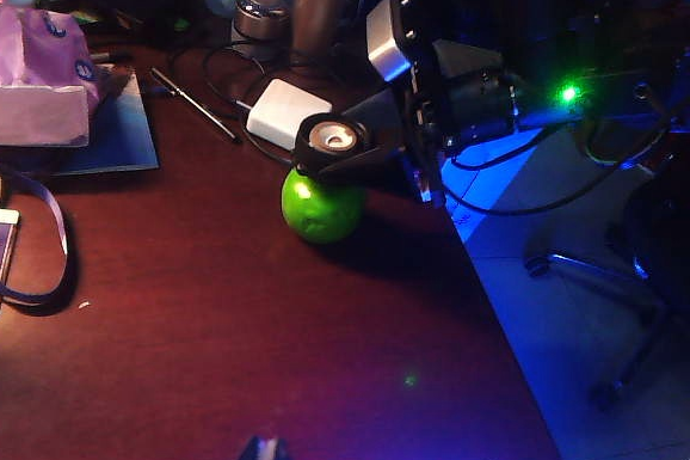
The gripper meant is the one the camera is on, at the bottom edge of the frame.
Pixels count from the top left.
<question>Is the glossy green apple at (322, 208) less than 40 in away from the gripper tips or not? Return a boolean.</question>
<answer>true</answer>
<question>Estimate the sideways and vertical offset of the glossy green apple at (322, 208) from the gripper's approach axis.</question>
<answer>0.4 in to the right, 5.6 in down</answer>
